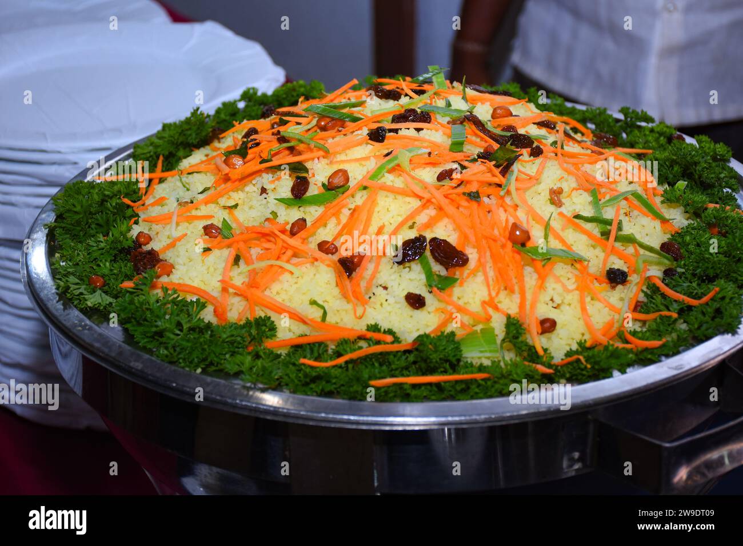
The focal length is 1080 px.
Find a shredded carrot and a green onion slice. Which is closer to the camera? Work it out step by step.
Shredded carrot: pixel (427, 380), depth ≈ 55.1 cm
Green onion slice: pixel (314, 198), depth ≈ 63.8 cm
Depths: 55.1 < 63.8
Closer: shredded carrot
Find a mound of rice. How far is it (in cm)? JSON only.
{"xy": [391, 214], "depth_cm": 62.9}
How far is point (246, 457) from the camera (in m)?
0.545
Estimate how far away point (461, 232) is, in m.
0.611
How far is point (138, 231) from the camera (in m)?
0.689
